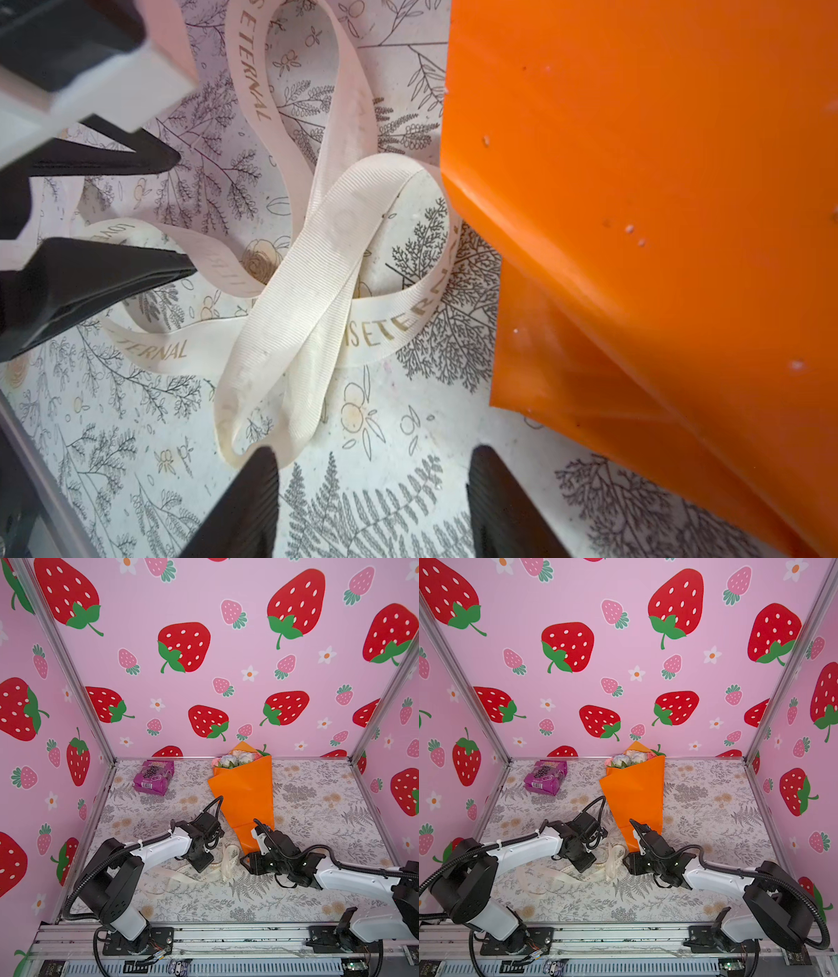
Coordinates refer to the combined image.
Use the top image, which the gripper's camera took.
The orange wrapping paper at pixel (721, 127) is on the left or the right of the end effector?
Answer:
Relative to the gripper, the orange wrapping paper at pixel (721, 127) is on the right.
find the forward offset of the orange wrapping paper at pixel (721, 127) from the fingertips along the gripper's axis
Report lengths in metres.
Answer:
The axial distance from the jaws to the orange wrapping paper at pixel (721, 127) is 0.027 metres.
